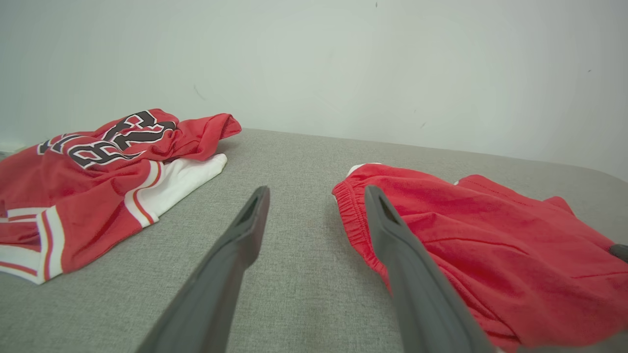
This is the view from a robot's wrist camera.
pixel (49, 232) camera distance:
17.3 centimeters
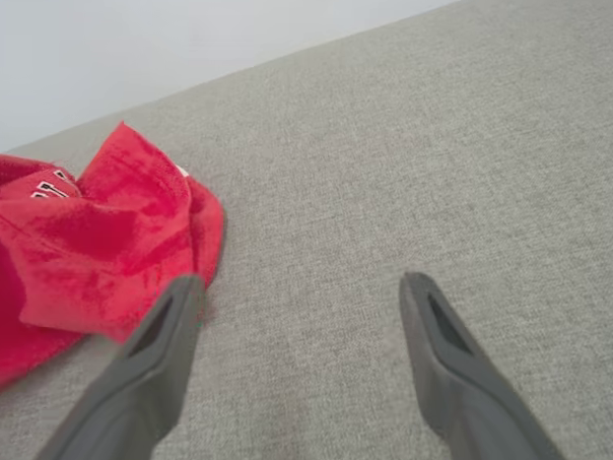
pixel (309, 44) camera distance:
52.4 centimeters
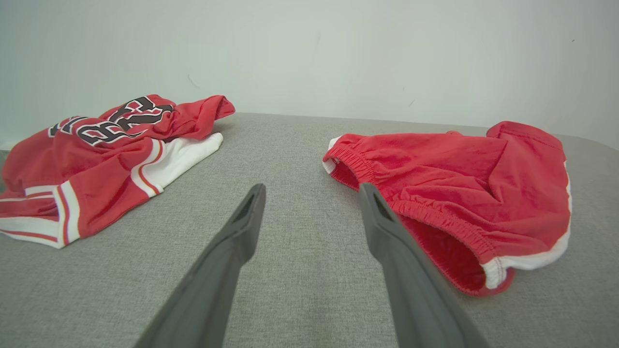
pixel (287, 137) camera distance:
34.1 centimeters
